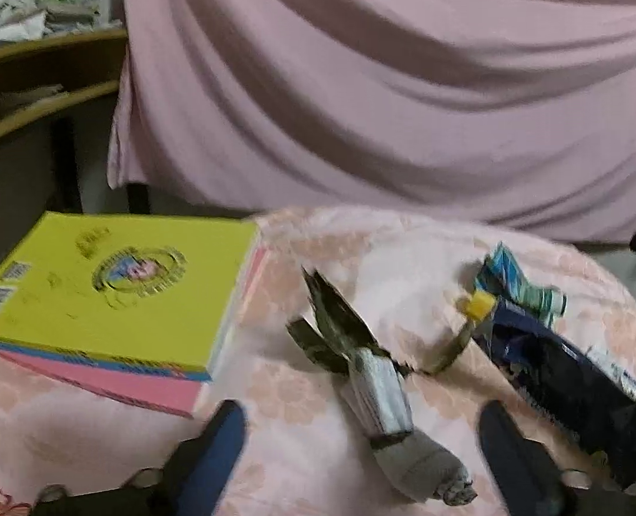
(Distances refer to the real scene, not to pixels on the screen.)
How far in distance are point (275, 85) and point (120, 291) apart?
2.320 ft

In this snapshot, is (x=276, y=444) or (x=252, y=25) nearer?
(x=276, y=444)

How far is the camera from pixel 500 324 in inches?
5.43

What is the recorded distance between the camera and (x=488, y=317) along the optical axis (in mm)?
145

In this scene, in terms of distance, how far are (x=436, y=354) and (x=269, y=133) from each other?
765mm

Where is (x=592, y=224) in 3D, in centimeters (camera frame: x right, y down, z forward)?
(85.0, -13.9, 89.7)

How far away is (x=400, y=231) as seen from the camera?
0.24 metres

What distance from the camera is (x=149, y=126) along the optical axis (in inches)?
30.31

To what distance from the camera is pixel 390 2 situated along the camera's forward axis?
25.83 inches

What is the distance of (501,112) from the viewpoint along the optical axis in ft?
2.59

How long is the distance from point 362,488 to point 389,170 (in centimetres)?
82.1

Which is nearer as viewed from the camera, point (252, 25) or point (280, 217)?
point (280, 217)

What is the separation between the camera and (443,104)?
789 mm

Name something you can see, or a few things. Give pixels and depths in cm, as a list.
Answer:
- crumpled grey wrapper (386, 402): 12.7 cm
- dark blue packet (574, 384): 12.2 cm
- teal wrapper (520, 283): 20.7 cm

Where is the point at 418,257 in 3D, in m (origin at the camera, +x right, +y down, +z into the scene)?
(0.063, -0.001, 0.224)

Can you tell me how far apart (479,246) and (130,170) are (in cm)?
88.3

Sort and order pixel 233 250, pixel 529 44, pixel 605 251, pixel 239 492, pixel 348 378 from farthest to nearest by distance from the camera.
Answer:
pixel 605 251 → pixel 529 44 → pixel 233 250 → pixel 348 378 → pixel 239 492

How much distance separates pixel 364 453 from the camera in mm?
127
